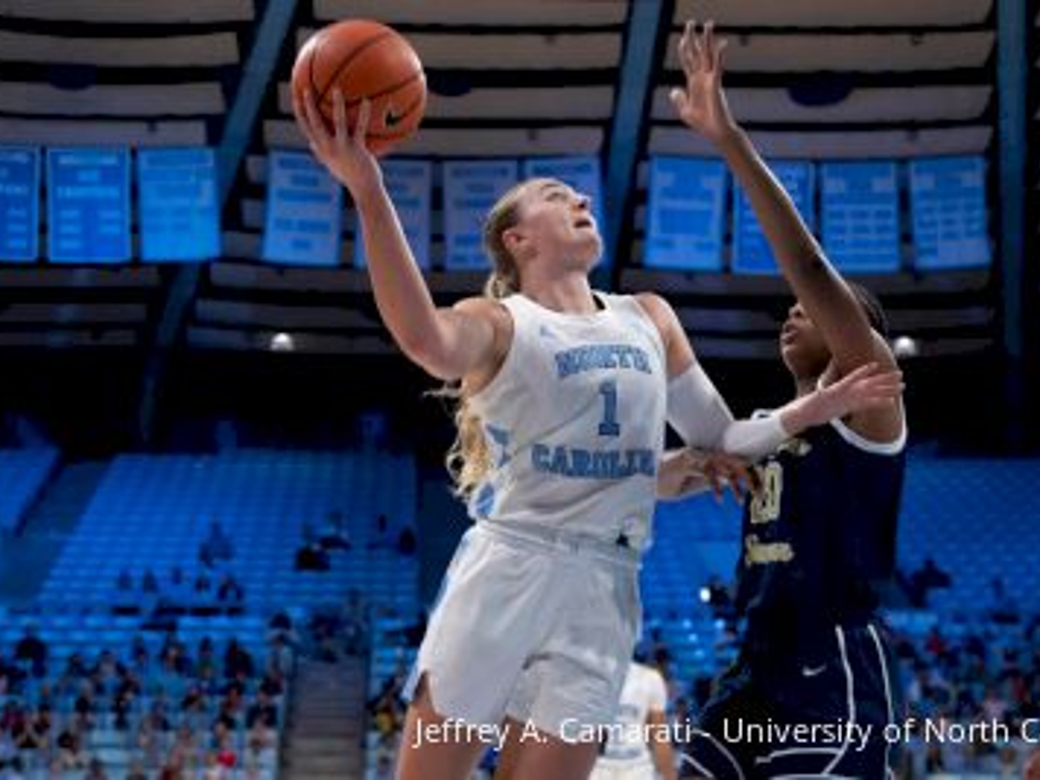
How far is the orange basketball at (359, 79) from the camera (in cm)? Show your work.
Edges: (316, 31), (416, 130)
Physical size ≈ 30.5 cm
Size in pixels = √((416 − 316)² + (130 − 31)²) = 141 px
Focal length ≈ 1620 px
Depth = focal length × physical size / size in pixels = 1620 × 30.5 / 141 = 350.4 cm
